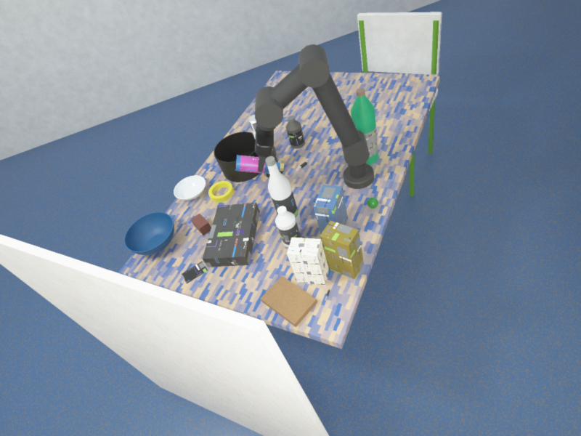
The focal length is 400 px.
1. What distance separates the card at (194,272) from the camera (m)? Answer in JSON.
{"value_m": 1.44}
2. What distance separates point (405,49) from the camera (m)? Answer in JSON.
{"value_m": 2.10}
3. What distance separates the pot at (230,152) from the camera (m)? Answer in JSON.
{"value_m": 1.81}
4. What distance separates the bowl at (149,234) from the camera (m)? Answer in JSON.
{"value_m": 1.61}
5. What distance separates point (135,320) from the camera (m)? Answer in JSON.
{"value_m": 0.97}
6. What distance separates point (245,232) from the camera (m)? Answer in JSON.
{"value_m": 1.45}
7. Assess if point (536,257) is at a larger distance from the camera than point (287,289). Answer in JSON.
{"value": true}
